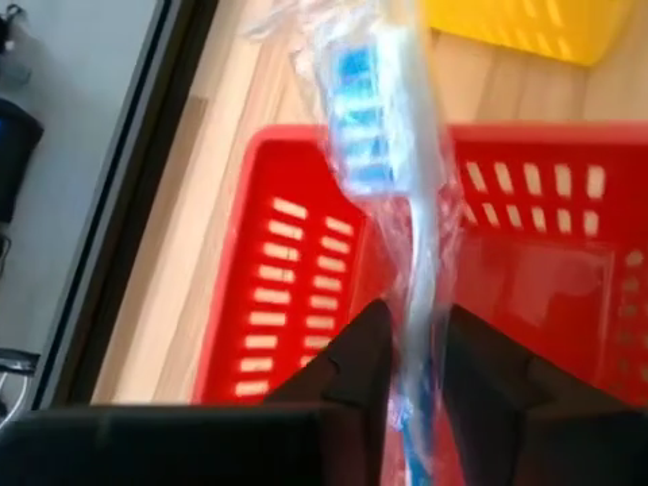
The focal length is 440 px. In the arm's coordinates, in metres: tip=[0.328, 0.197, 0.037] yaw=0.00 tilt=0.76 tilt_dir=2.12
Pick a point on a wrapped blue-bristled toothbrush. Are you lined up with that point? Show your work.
Wrapped blue-bristled toothbrush: pixel (385, 149)
Where the gripper would land, going straight down: (415, 323)
Gap right in the image ≈ 0.009 m (as if seen from straight overhead; perspective puts the point's pixel left of the landing spot)
Gap up in the image ≈ 0.029 m
Image right, in the arm's axes = (cos(yaw), sin(yaw)) = (cos(0.00), sin(0.00)) = (1.000, 0.000)
Image up, in the arm's axes = (-sin(yaw), cos(yaw)) = (0.000, 1.000)
Move = gap right × image right + gap up × image up = 0.009 × (1.000, 0.000) + 0.029 × (0.000, 1.000) = (0.009, 0.029) m
Target = tip + move = (0.328, 0.197) + (0.009, 0.029) = (0.337, 0.226) m
Distance to move = √(0.009² + 0.029²) = 0.030 m
Lined up (within 0.02 m)? 0.030 ≥ 0.02, so no
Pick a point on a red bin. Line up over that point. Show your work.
Red bin: pixel (277, 257)
Where the gripper would land, going straight down: (415, 323)
Gap right in the image ≈ -0.045 m
Gap up in the image ≈ 0.023 m
Image right, in the arm's axes = (cos(yaw), sin(yaw)) = (cos(0.00), sin(0.00)) = (1.000, 0.000)
Image up, in the arm's axes = (-sin(yaw), cos(yaw)) = (0.000, 1.000)
Move = gap right × image right + gap up × image up = -0.045 × (1.000, 0.000) + 0.023 × (0.000, 1.000) = (-0.045, 0.023) m
Target = tip + move = (0.328, 0.197) + (-0.045, 0.023) = (0.283, 0.220) m
Distance to move = √((-0.045)² + 0.023²) = 0.051 m
Lined up before the move (within 0.02 m)? 0.051 ≥ 0.02, so no
